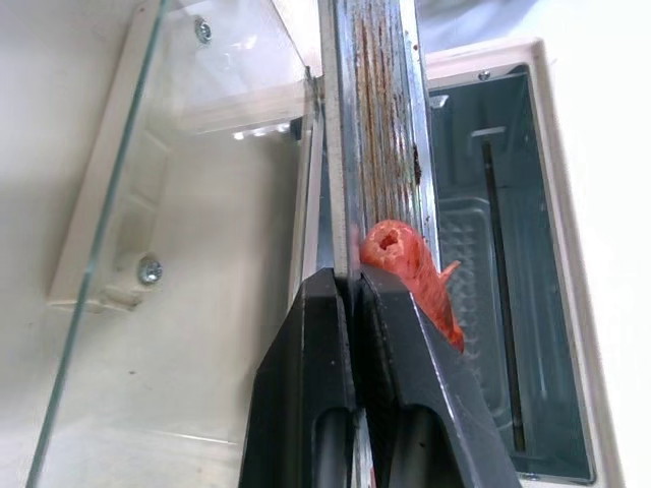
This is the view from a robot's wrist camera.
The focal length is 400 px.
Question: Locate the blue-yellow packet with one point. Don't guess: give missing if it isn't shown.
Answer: missing

